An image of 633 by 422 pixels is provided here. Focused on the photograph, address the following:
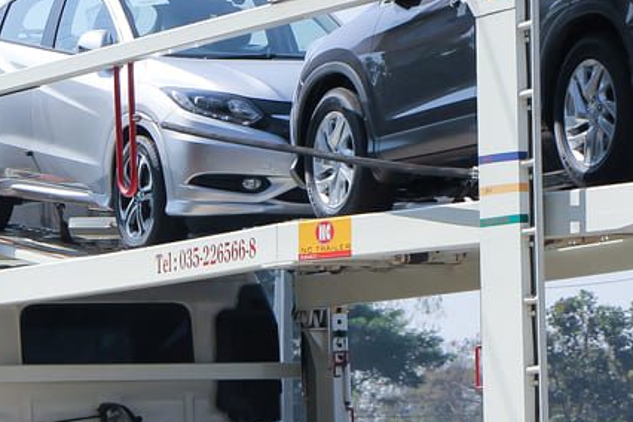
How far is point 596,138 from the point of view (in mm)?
9625

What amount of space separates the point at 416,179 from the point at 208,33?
1272 millimetres

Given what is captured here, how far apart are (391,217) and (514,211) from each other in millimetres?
1082

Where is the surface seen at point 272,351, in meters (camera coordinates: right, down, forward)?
(-0.28, 0.90, 14.33)

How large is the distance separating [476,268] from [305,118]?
1.33 metres

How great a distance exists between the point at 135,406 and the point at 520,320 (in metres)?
5.47

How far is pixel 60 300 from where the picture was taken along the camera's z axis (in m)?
13.2

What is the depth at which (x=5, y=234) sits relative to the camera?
14.4 metres

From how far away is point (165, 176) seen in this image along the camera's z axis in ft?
41.5

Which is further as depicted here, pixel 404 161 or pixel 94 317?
pixel 94 317

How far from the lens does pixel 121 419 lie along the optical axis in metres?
14.1

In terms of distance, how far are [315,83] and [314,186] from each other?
0.54 meters

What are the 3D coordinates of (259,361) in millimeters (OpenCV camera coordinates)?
(-365, 962, 14291)

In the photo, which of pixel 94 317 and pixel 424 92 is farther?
pixel 94 317

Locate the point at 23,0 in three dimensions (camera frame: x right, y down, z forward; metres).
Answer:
(-1.90, -1.36, 14.59)

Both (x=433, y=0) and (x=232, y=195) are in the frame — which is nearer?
(x=433, y=0)

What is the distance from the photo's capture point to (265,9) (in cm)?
1081

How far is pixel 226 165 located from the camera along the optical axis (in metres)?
12.5

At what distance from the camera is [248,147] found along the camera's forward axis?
12452 mm

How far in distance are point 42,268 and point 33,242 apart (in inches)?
40.6

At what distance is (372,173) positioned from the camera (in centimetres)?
1121
